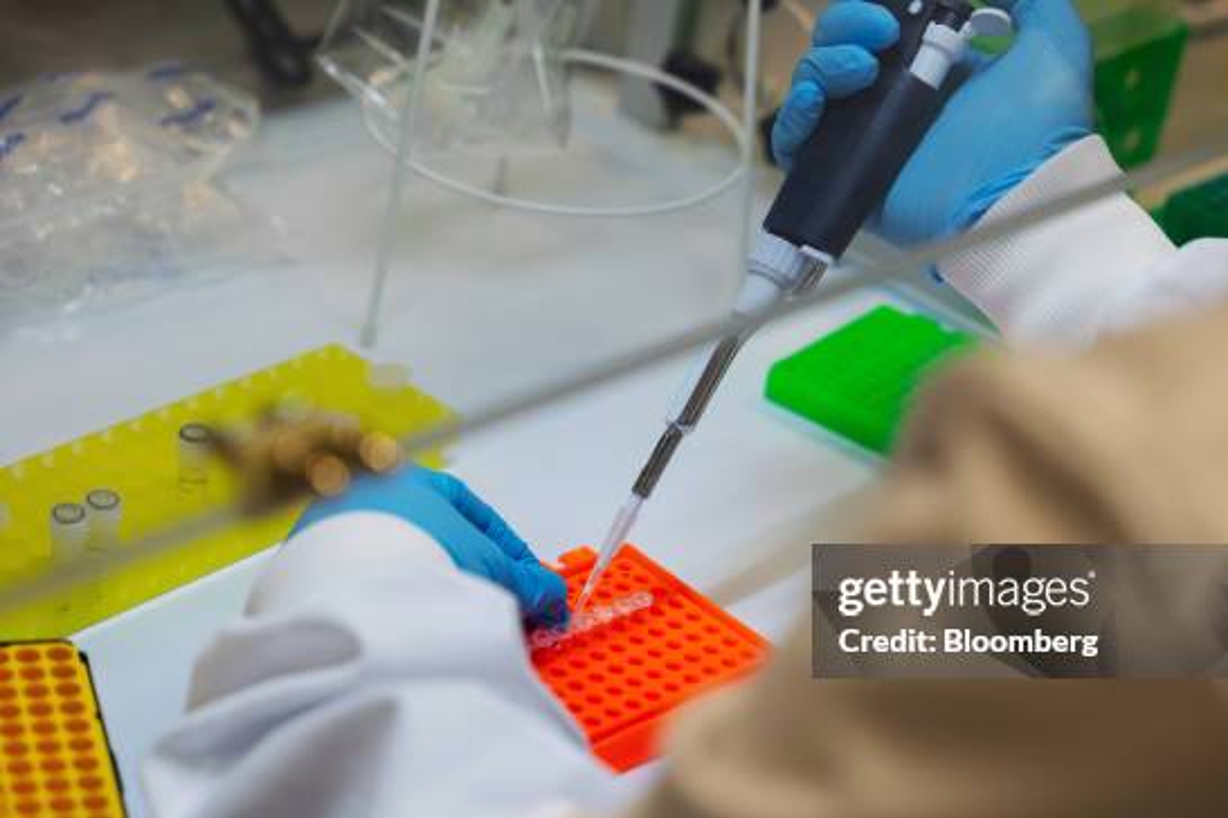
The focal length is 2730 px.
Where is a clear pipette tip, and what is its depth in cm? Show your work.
Pixel: (610, 547)
Edges: (574, 612), (637, 497)
Apparent size = sqrt((637 - 574)^2 + (612 - 497)^2) = 131 px
True size ≈ 6.2 cm
Depth = focal length * true size / apparent size = 2730 * 6.2 / 131 = 129.2 cm
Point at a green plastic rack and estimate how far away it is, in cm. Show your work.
Pixel: (864, 374)
Edges: (781, 405), (968, 335)
Apparent size = sqrt((968 - 781)^2 + (405 - 335)^2) = 200 px
True size ≈ 10.6 cm
Depth = focal length * true size / apparent size = 2730 * 10.6 / 200 = 144.7 cm
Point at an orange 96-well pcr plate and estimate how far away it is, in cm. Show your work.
Pixel: (639, 655)
Edges: (570, 711), (709, 601)
Apparent size = sqrt((709 - 570)^2 + (711 - 601)^2) = 177 px
True size ≈ 8.1 cm
Depth = focal length * true size / apparent size = 2730 * 8.1 / 177 = 124.9 cm
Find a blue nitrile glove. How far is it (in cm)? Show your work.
Pixel: (457, 533)
Edges: (356, 482), (565, 592)
Apparent size = sqrt((565 - 356)^2 + (592 - 482)^2) = 236 px
True size ≈ 10.0 cm
Depth = focal length * true size / apparent size = 2730 * 10.0 / 236 = 115.7 cm
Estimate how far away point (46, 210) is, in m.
1.476
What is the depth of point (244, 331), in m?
1.442
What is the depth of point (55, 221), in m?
1.476
